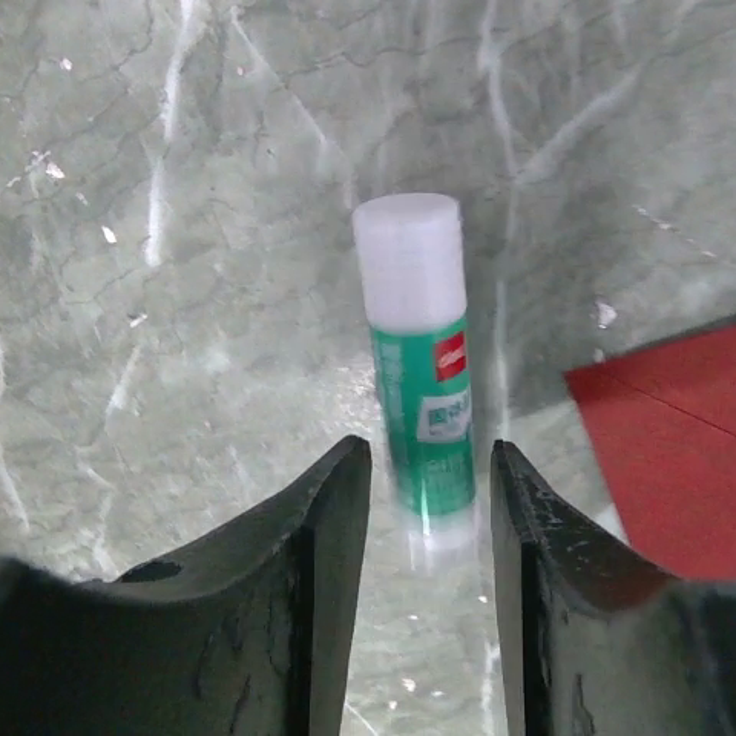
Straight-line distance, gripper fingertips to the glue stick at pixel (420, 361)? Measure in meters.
0.03 m
